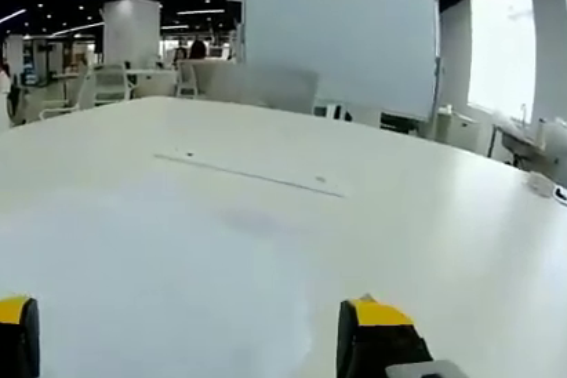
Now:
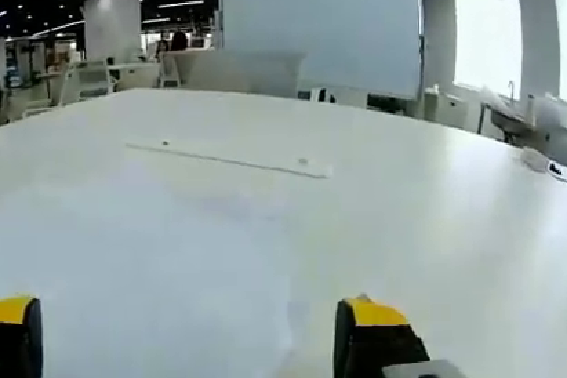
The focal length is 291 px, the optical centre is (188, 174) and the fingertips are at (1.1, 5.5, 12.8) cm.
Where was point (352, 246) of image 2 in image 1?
[364, 260]
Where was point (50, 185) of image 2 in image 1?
[67, 189]
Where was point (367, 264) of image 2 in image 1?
[378, 277]
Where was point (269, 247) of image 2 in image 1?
[289, 258]
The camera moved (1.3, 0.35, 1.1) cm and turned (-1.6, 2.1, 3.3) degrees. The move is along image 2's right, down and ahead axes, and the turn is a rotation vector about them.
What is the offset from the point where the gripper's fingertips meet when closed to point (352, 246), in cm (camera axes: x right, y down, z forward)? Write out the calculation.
Same point in image 1: (364, 260)
Lens distortion: too large to triangulate
Depth by eye ≈ 19.7 cm
Right of the camera ≈ 12.9 cm
Down from the camera ≈ 5.7 cm
From the fingertips = (right, down, depth) − fingertips = (12.9, 5.7, 19.7) − (1.1, 5.5, 12.8) = (11.8, 0.2, 6.9) cm
Between the fingers? no
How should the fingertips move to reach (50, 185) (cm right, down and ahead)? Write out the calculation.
Same point in image 1: (67, 189)
Lens distortion: too large to triangulate
Depth by eye ≈ 31.1 cm
Right of the camera ≈ -16.0 cm
Down from the camera ≈ 1.3 cm
From the fingertips = (right, down, depth) − fingertips = (-16.0, 1.3, 31.1) − (1.1, 5.5, 12.8) = (-17.1, -4.2, 18.3) cm
Between the fingers? no
